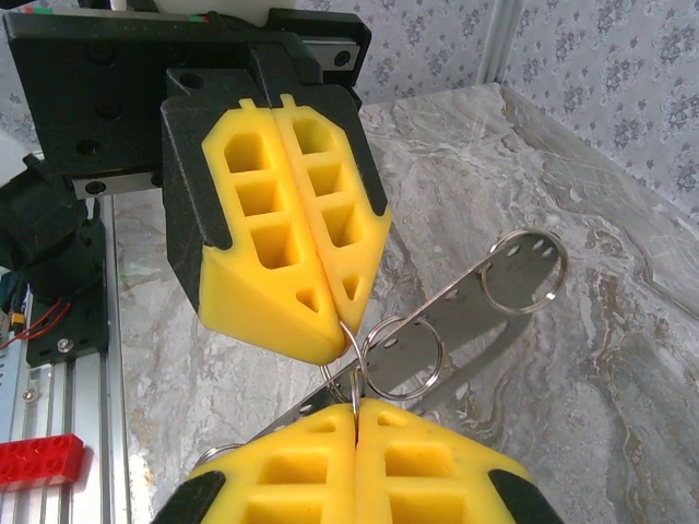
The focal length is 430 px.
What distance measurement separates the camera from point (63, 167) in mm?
122

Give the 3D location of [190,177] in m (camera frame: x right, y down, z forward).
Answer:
(-0.035, -0.019, 0.094)

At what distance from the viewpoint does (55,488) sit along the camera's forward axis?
0.336m

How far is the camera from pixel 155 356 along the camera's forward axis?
41.6cm

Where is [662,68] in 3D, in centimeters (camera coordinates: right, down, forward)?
(42.8, -26.7, 58.0)

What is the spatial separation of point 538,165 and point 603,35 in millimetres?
223

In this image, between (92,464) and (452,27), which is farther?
(452,27)

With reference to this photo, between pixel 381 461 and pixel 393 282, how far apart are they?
16.56 inches

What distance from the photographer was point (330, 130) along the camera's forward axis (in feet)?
0.374

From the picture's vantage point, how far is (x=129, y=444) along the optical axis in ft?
1.178

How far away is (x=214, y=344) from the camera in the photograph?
42.7cm

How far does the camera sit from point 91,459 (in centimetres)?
35.1

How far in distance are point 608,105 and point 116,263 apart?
0.746 m

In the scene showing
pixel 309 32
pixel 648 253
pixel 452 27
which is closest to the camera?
pixel 309 32

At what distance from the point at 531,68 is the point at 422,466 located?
0.884 metres

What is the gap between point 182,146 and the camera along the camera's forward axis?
3.73 inches

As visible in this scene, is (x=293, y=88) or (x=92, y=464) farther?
(x=92, y=464)

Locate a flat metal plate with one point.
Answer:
(464,311)
